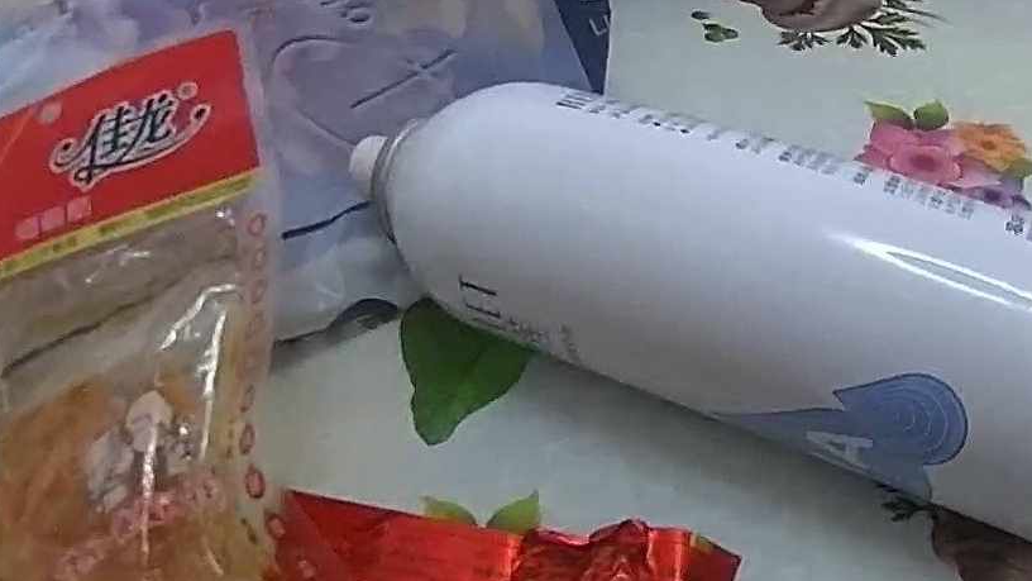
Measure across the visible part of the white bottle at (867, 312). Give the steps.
Real size ≈ 5.6 cm
Endpoints: (814, 451), (918, 182)
Apparent size = √((918 - 814)² + (451 - 182)²) = 288 px
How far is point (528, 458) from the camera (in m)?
0.206
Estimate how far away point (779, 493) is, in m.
0.196
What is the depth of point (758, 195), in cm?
17.2
